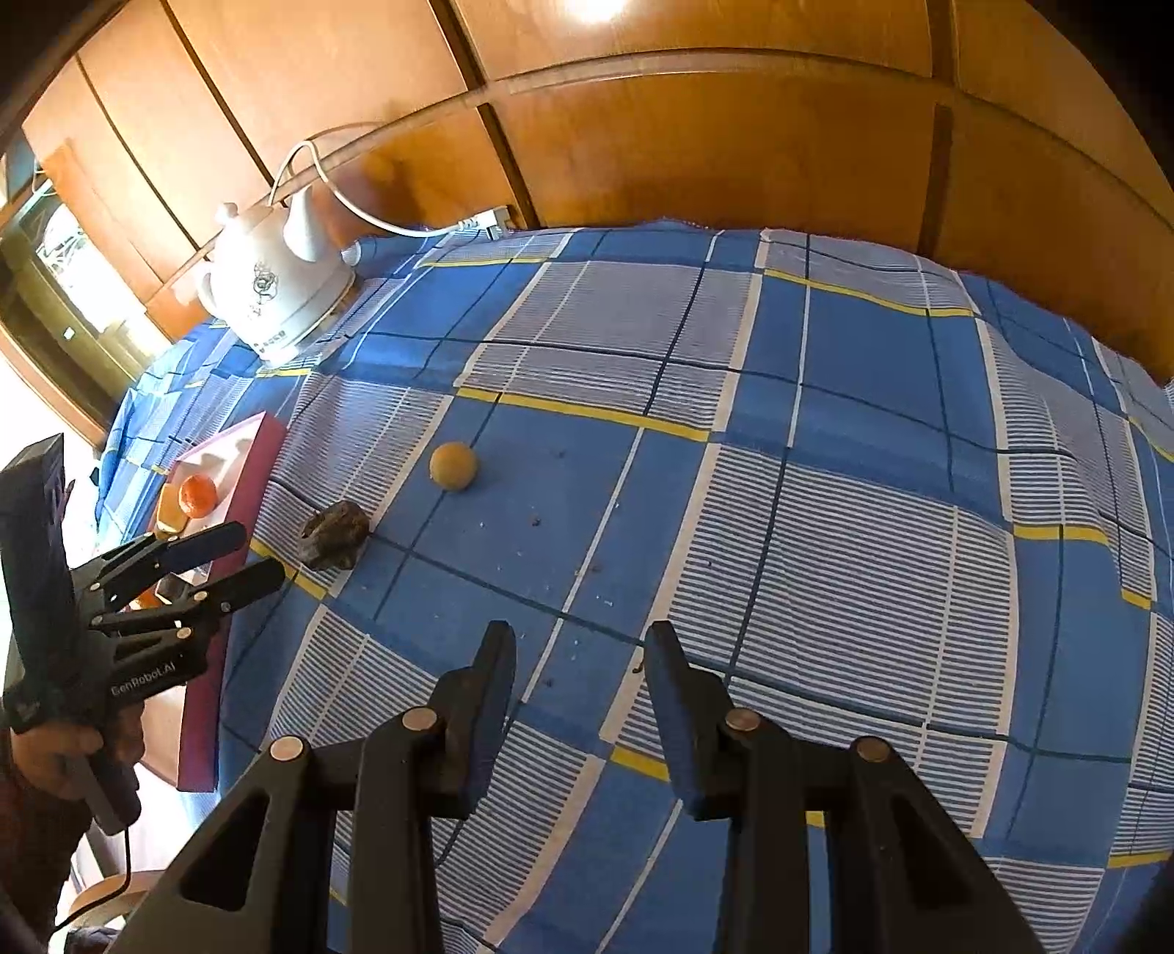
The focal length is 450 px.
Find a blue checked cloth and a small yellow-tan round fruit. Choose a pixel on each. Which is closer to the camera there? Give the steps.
Blue checked cloth: at (886, 488), depth ~ 18.0 cm
Small yellow-tan round fruit: at (454, 461), depth ~ 23.2 cm
Depths: 18.0 < 23.2
Closer: blue checked cloth
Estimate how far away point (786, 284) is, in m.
0.259
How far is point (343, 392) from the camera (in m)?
0.319
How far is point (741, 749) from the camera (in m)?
0.069
